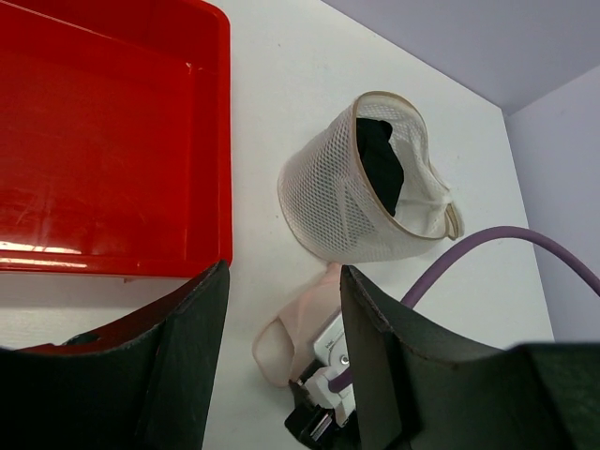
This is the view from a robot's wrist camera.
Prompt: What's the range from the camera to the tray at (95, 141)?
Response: 14.0 inches

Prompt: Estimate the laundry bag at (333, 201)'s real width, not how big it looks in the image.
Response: 7.2 inches

